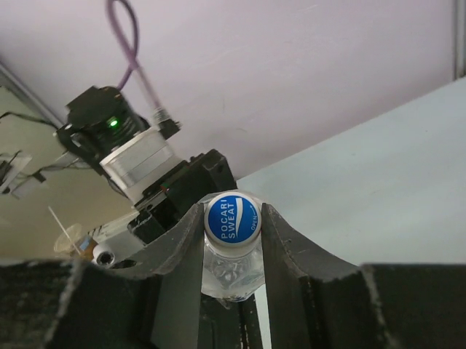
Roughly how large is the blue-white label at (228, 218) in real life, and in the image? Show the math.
Actual size ≈ 2.4 cm
Endpoints: (208, 216), (257, 221)
Size in the image = √((257 − 208)² + (221 − 216)²) = 49 px
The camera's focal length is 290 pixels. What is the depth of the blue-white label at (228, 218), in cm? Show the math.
Distance = focal length × actual size / size in the image = 290 × 2.4 / 49 = 14.2 cm
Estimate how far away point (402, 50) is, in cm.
73.9
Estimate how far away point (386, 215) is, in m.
0.566
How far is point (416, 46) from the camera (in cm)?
73.6
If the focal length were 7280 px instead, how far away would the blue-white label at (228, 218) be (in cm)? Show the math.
Distance = focal length × actual size / size in the image = 7280 × 2.4 / 49 = 356.6 cm
